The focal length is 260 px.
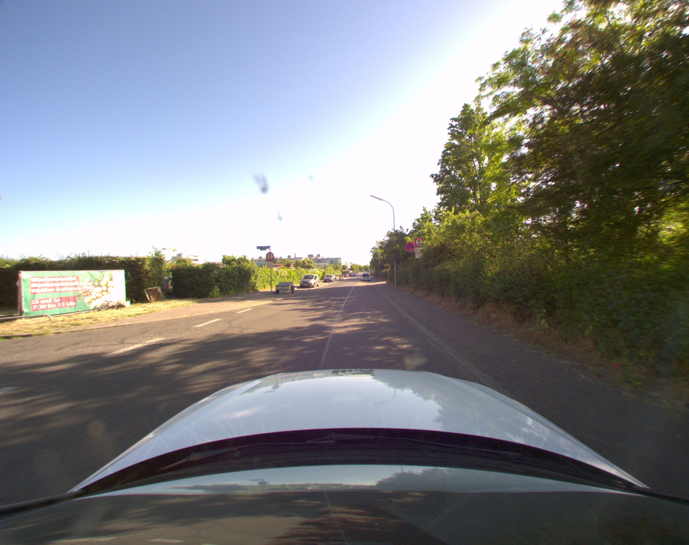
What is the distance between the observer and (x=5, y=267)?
14.9 metres

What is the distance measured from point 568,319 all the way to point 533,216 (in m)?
1.98

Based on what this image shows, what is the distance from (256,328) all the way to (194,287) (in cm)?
1211

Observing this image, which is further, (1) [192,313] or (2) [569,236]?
(1) [192,313]

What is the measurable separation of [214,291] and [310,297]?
6.59 metres

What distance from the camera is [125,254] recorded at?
15.6m

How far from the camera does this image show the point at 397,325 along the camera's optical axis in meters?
7.33

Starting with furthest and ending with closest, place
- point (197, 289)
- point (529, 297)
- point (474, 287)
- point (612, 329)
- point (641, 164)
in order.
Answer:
point (197, 289), point (474, 287), point (529, 297), point (612, 329), point (641, 164)

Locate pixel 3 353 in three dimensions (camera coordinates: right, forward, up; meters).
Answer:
(-7.88, 5.87, -1.85)

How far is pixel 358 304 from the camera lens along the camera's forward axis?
12.1m

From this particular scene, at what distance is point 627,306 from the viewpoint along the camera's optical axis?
354 cm

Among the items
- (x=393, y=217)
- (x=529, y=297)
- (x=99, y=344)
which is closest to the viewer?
(x=529, y=297)

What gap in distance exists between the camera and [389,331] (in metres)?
6.65

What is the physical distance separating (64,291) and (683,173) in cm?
1798

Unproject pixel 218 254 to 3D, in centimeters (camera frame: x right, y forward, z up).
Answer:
(-1830, 3609, 222)

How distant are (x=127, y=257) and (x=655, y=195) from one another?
2009 cm

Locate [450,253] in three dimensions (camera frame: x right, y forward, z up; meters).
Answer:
(5.11, 12.94, 0.86)

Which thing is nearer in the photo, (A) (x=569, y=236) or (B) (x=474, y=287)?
(A) (x=569, y=236)

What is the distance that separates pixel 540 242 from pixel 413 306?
5.25 meters

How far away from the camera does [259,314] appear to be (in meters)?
9.99

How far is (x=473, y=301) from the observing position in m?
8.39

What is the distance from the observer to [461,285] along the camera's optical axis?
912 cm
